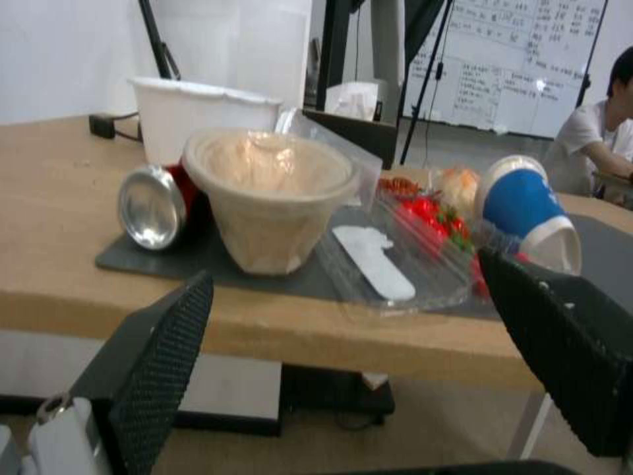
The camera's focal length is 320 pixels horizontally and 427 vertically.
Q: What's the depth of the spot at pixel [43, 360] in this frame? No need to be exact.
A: 94 centimetres
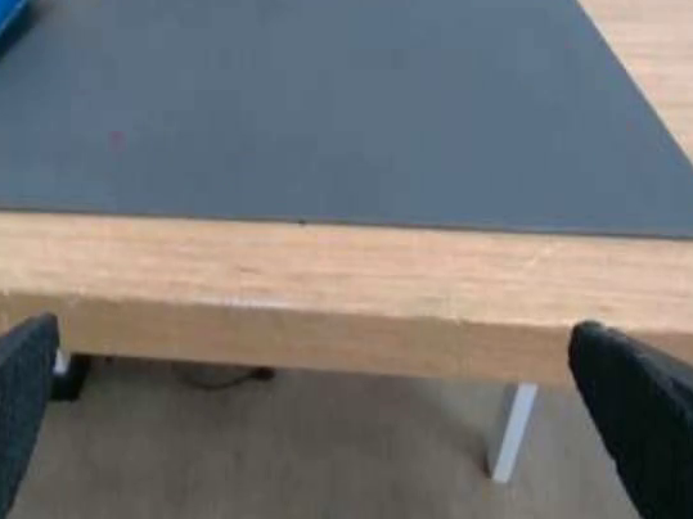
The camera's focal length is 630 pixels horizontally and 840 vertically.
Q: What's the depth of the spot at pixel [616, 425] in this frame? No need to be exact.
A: 11 centimetres
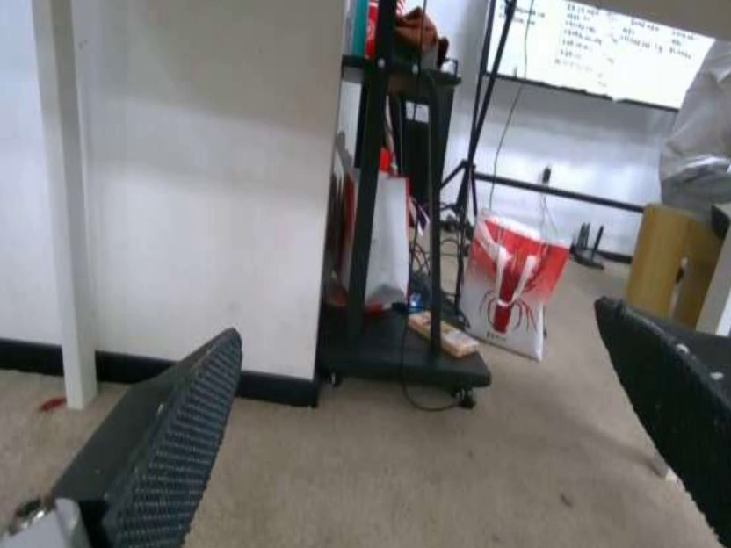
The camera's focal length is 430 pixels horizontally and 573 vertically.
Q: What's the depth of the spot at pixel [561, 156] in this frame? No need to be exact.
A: 288 centimetres
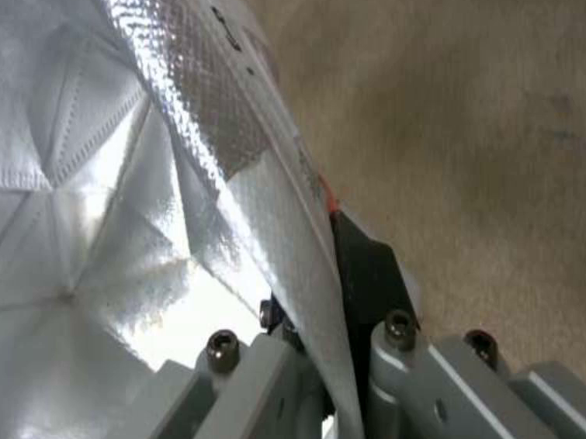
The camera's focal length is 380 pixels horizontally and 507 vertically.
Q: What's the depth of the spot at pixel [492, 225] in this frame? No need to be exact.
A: 60 centimetres
